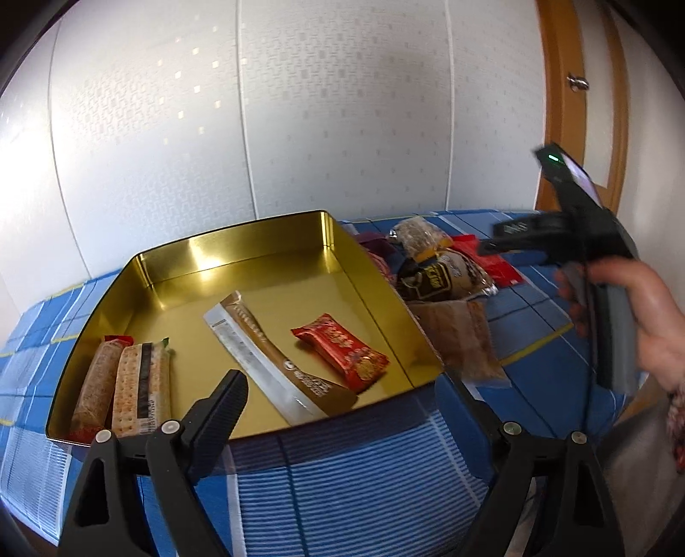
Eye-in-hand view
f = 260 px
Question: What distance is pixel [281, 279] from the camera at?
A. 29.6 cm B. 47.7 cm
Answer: A

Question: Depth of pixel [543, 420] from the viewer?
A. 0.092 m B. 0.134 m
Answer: B

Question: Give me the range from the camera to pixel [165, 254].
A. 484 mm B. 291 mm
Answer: B

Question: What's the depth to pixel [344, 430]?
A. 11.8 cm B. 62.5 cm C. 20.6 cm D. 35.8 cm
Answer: A

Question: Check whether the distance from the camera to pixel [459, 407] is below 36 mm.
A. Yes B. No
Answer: B

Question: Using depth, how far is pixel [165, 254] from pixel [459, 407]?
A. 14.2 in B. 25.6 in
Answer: A

